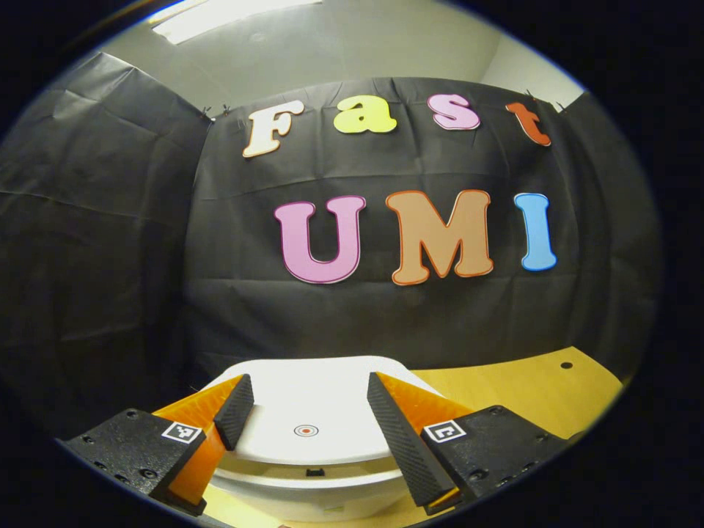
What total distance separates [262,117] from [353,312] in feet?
3.222

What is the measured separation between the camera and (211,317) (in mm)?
768

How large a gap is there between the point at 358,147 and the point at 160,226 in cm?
74.9

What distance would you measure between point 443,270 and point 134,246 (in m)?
0.938

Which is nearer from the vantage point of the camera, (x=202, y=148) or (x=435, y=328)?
(x=435, y=328)

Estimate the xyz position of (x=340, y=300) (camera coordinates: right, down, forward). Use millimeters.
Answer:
(-33, 126, 698)

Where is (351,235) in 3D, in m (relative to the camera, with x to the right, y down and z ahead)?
(0.000, -0.094, 0.675)

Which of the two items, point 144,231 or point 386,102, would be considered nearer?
point 144,231

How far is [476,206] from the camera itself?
2.014 ft

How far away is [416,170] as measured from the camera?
0.648 m

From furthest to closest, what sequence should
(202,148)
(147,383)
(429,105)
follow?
(202,148) > (429,105) > (147,383)

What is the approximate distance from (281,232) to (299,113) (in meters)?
0.592

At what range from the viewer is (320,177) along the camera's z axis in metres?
0.694

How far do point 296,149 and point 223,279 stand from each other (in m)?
0.603

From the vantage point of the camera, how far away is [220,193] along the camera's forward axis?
760 millimetres

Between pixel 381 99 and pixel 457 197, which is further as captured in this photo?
pixel 381 99

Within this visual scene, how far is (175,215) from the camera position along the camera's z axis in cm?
66.5

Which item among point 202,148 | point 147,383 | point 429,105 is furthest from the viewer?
point 202,148

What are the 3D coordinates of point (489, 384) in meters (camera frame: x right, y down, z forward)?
(0.396, 0.363, 0.473)

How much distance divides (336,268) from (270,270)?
220 mm

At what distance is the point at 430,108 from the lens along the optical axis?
64.7 cm

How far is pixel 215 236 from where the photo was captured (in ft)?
2.466

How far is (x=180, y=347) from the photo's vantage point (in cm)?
64.6
